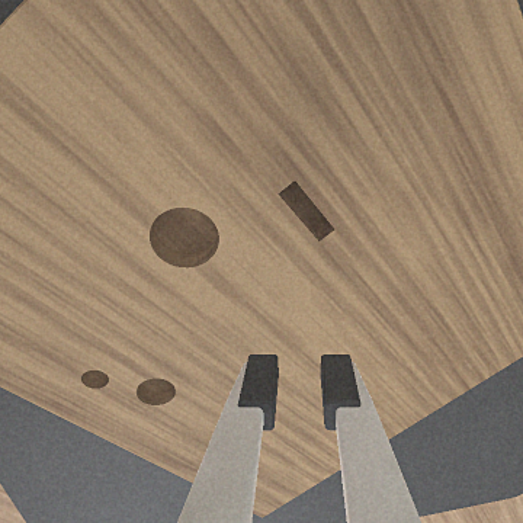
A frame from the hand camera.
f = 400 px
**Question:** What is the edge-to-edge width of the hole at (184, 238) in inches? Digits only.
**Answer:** 0.7

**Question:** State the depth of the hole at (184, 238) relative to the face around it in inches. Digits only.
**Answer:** 0.3

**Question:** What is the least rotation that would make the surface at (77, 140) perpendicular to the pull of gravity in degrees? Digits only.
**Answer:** 0

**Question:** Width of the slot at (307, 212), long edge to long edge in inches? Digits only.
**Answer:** 0.2

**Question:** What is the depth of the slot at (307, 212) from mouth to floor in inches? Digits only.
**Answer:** 0.4

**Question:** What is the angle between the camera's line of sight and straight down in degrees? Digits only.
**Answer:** 30

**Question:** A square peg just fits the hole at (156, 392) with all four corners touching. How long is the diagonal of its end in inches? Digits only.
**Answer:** 0.5

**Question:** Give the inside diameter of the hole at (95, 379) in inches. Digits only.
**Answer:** 0.3

